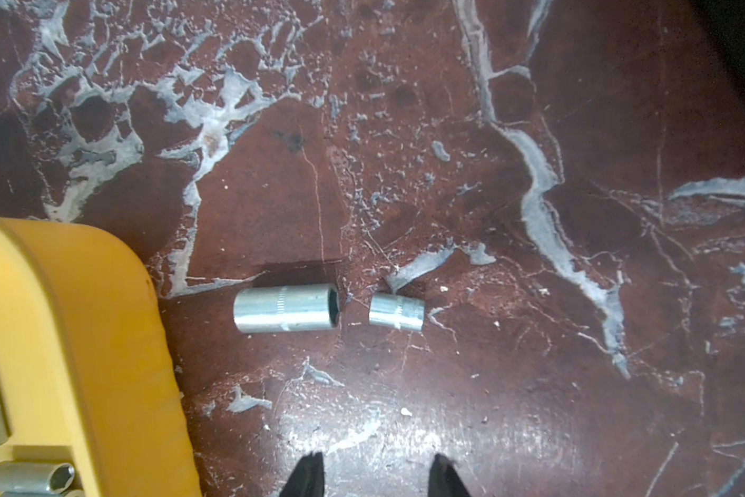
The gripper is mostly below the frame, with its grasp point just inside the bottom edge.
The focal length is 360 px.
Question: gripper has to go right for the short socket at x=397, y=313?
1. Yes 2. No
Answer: 1

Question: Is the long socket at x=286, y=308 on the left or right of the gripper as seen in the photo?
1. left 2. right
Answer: 1

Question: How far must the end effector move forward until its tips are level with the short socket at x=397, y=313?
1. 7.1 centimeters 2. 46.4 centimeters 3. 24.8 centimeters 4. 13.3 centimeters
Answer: 1

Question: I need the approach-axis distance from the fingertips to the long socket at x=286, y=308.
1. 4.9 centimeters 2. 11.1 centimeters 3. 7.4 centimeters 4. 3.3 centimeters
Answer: 3

